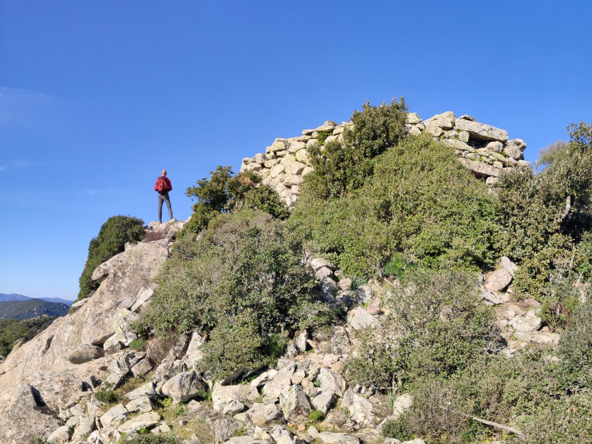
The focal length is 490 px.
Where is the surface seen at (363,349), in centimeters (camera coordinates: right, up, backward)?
(205, -387, -1462)

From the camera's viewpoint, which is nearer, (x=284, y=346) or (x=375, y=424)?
(x=375, y=424)

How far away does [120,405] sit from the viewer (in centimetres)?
1523

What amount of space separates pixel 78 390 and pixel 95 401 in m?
1.52

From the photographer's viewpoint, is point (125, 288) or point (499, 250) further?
point (125, 288)

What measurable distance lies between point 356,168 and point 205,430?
17.6 m

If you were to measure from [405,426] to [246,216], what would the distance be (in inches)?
524

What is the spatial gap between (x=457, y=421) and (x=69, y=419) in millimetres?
11825

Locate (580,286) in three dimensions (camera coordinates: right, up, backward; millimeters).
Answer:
(11464, -2582, -18781)

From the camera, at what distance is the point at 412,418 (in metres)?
12.0

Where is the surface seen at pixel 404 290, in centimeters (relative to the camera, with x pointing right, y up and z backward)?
(364, -227, -1594)

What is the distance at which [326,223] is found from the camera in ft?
80.8

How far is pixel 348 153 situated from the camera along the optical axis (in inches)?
1108

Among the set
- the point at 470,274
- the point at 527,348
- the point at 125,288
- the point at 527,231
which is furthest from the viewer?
the point at 125,288

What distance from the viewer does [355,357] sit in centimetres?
1473

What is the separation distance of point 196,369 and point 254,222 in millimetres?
7056

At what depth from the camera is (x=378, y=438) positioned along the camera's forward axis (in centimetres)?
1209

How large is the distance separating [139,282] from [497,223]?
57.5ft

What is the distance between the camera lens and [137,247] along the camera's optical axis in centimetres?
2724

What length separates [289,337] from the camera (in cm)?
1738

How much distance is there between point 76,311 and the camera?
2719 centimetres

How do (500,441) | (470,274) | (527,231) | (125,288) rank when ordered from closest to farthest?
(500,441)
(470,274)
(527,231)
(125,288)

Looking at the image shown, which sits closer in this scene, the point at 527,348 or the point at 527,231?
the point at 527,348
